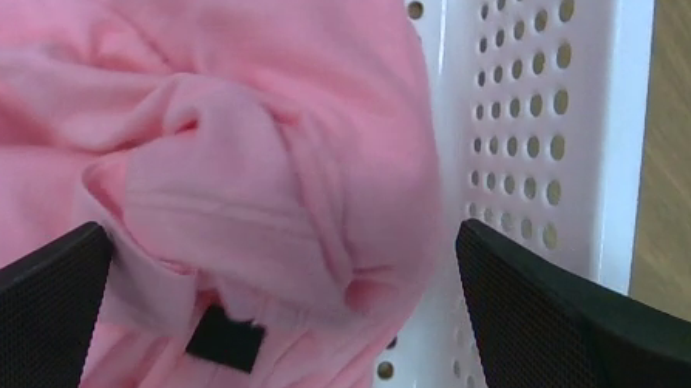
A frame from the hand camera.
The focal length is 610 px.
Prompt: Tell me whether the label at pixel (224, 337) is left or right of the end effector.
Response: Left.

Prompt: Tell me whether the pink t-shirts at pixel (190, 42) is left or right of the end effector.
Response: Left.

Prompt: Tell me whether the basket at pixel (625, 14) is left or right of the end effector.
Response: Right.

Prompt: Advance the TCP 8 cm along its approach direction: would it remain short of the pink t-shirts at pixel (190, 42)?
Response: No.

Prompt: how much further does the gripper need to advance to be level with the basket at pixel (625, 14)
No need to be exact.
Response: 3 cm.

